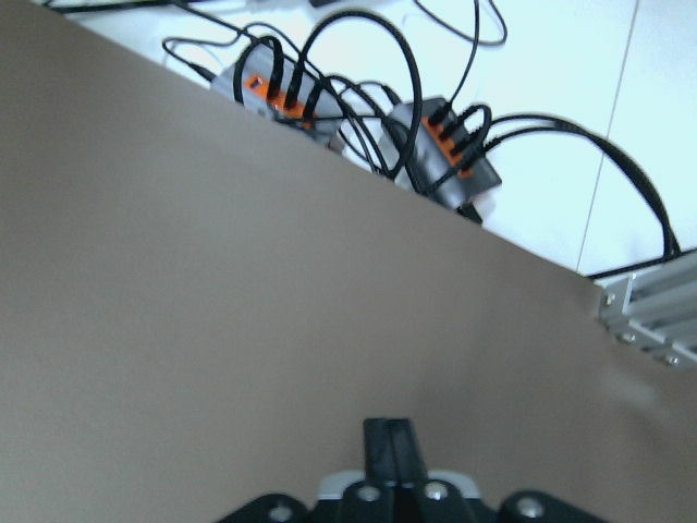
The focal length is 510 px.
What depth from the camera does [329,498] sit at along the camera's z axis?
0.365ft

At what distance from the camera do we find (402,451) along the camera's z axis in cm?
13.3

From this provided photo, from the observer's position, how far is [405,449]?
133 mm

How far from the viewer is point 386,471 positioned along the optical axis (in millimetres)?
125

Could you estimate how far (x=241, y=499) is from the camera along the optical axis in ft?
0.576
